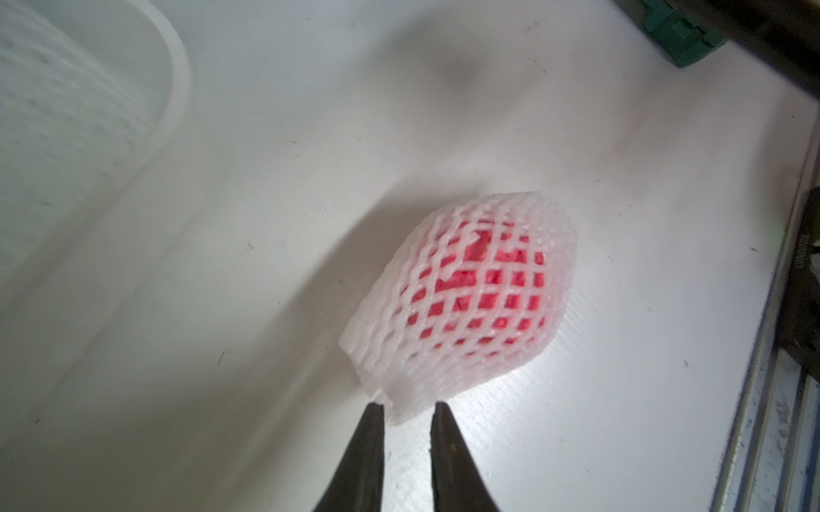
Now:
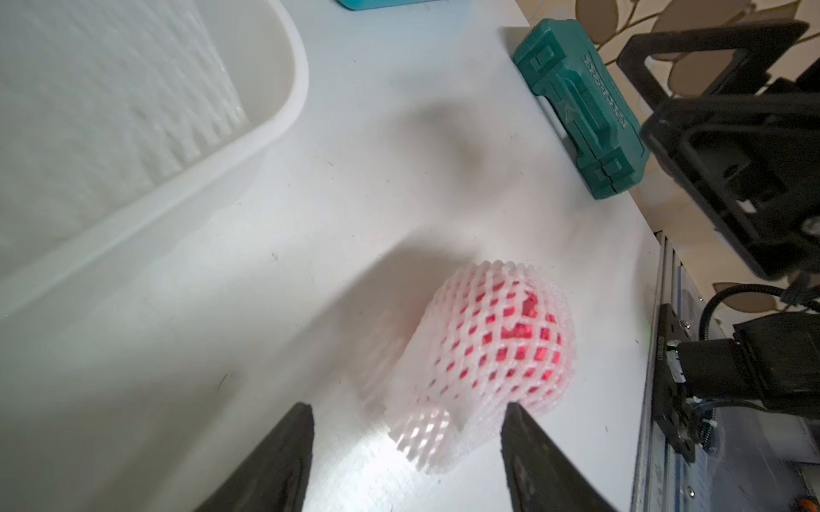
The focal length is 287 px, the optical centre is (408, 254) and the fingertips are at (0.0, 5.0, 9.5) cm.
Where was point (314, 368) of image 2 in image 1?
[301, 337]
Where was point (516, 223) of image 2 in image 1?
[541, 137]
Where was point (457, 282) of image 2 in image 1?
[412, 236]
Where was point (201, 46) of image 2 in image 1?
[72, 63]
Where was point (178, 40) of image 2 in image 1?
[45, 65]
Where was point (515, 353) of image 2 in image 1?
[453, 306]
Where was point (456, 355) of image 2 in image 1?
[385, 318]
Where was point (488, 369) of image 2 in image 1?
[419, 327]
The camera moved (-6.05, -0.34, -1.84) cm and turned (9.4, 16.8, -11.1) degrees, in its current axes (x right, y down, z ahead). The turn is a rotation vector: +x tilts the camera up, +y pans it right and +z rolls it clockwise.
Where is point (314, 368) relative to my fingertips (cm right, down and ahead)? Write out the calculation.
In image 1: (301, 337)
Lens distortion: small
Without the rotation = (301, 337) rotated by (-9.4, -16.8, 11.1) degrees = (154, 375)
Disparity in x = 154 - 314 = -160 px
Pixels from centre = 154 - 408 = -254 px
Depth = (focal length × move right - pixels from centre × move ahead) / disparity = (287 × (-6.05) - (-254) × (-1.84)) / (-160) = (-1736.35 - 467.36) / (-160) = -2203.71 / (-160) = 13.8 cm
Right of the camera ≈ -4.5 cm
Down from the camera ≈ 5.1 cm
From the fingertips = (right, down, depth) - fingertips = (-4.5, 5.1, 13.8) - (0.0, 5.0, 9.5) = (-4.5, 0.1, 4.3) cm
Would the fingertips close on that exact spot? no
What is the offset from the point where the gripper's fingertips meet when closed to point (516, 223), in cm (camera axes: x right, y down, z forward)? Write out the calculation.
In image 1: (541, 137)
Lens distortion: small
Without the rotation = (541, 137) rotated by (-9.4, -16.8, 11.1) degrees = (458, 213)
Disparity in x = 458 - 516 = -58 px
Pixels from centre = 458 - 408 = 50 px
Depth = (focal length × move right - pixels from centre × move ahead) / disparity = (287 × (-6.05) - 50 × (-1.84)) / (-58) = (-1736.35 - (-92)) / (-58) = -1644.35 / (-58) = 28.4 cm
Right of the camera ≈ 10.8 cm
Down from the camera ≈ -2.9 cm
From the fingertips = (right, down, depth) - fingertips = (10.8, -2.9, 28.4) - (0.0, 5.0, 9.5) = (10.8, -7.9, 18.9) cm
Would the fingertips close on that exact spot? no
